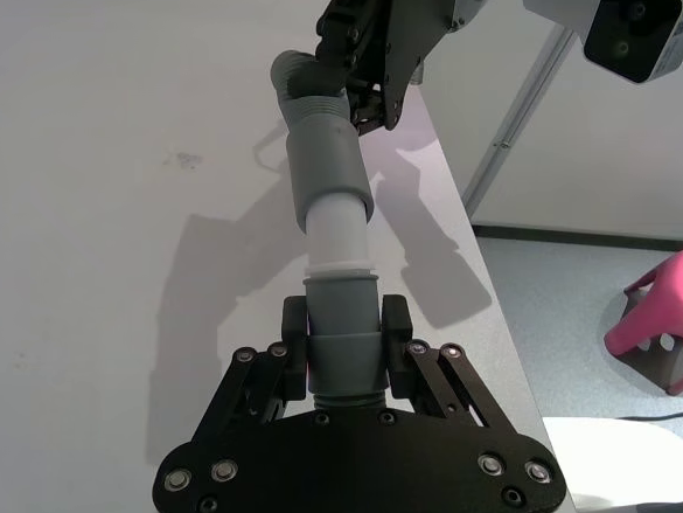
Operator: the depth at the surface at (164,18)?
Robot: The depth of the surface at (164,18) is 42.1 cm.
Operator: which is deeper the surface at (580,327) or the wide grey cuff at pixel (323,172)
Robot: Between the surface at (580,327) and the wide grey cuff at pixel (323,172), the object deeper in the scene is the surface at (580,327).
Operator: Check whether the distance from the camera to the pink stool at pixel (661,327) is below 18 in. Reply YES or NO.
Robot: NO
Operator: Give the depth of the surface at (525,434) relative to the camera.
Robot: The surface at (525,434) has a depth from the camera of 23.2 cm.
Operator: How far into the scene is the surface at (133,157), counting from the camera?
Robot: The estimated depth of the surface at (133,157) from the camera is 29.6 cm.
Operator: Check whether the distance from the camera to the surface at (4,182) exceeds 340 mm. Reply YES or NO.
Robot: NO
